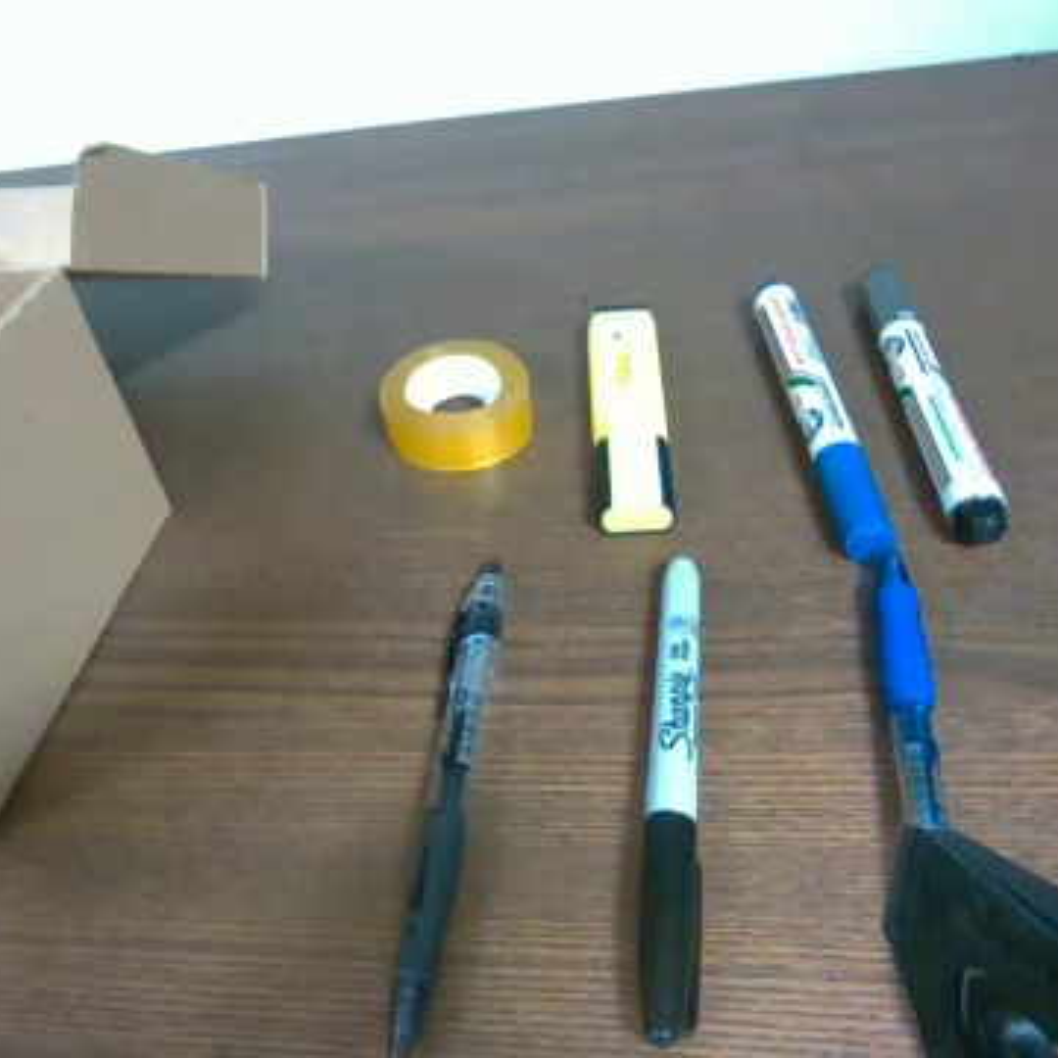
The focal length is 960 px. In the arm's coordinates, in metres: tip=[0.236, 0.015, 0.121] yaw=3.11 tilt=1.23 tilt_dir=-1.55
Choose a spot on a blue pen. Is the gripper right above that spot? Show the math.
Blue pen: at (900, 606)
Spot straight below the gripper: below the picture
Error right in the picture ≈ 0.109 m
Error up in the picture ≈ 0.129 m
Picture right, in the arm's axes = (cos(yaw), sin(yaw)) = (cos(3.11), sin(3.11)) = (-1.000, 0.032)
Picture up, in the arm's axes = (-sin(yaw), cos(yaw)) = (-0.032, -1.000)
Move = error right × picture right + error up × picture up = 0.109 × (-1.000, 0.032) + 0.129 × (-0.032, -1.000) = (-0.113, -0.126) m
New position = tip + move = (0.236, 0.015) + (-0.113, -0.126) = (0.123, -0.111) m
Length of the move = √((-0.113)² + (-0.126)²) = 0.169 m
Lined up (within 0.02 m)? 0.169 ≥ 0.02, so no
